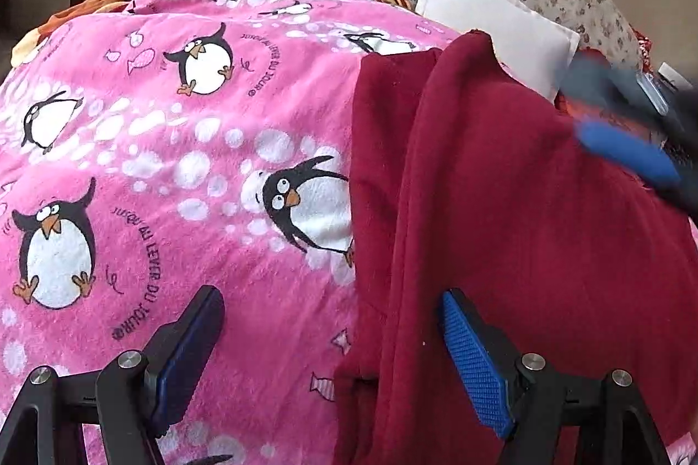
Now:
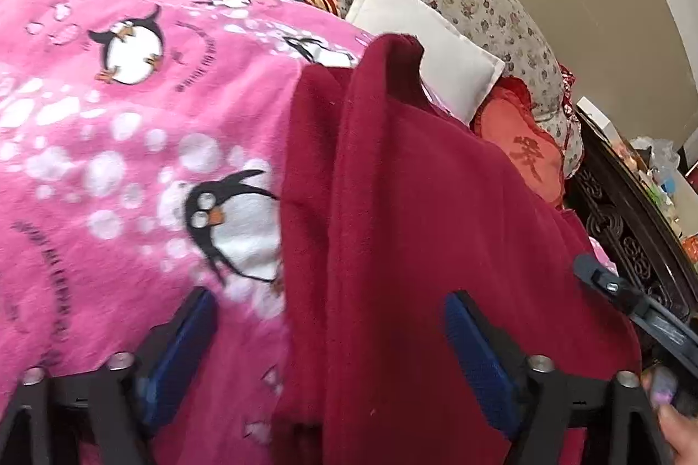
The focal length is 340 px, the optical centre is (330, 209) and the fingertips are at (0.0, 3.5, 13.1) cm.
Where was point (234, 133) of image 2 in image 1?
[303, 126]
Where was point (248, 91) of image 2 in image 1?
[313, 88]
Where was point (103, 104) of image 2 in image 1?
[186, 113]
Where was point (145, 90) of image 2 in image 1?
[221, 97]
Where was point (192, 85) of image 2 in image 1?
[262, 88]
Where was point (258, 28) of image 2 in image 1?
[319, 30]
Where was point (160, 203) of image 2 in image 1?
[242, 190]
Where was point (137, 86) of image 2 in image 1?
[214, 95]
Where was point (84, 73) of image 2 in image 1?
[166, 89]
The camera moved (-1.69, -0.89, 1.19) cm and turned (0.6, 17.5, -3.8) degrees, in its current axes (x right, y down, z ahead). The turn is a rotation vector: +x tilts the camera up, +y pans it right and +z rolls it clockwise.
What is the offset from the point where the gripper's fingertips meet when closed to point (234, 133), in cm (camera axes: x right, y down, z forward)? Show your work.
In image 1: (303, 126)
Lens distortion: too large to triangulate
Depth ≈ 13.8 cm
Right of the camera ≈ -4.1 cm
Down from the camera ≈ -3.2 cm
From the fingertips = (right, down, depth) − fingertips = (-4.1, -3.2, 13.8) − (0.0, 3.5, 13.1) = (-4.1, -6.7, 0.7) cm
Between the fingers? no
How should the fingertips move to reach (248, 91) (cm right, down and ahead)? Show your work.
In image 1: (313, 88)
Lens distortion: too large to triangulate
Depth ≈ 14.6 cm
Right of the camera ≈ -3.7 cm
Down from the camera ≈ -5.4 cm
From the fingertips = (right, down, depth) − fingertips = (-3.7, -5.4, 14.6) − (0.0, 3.5, 13.1) = (-3.7, -8.9, 1.5) cm
Between the fingers? no
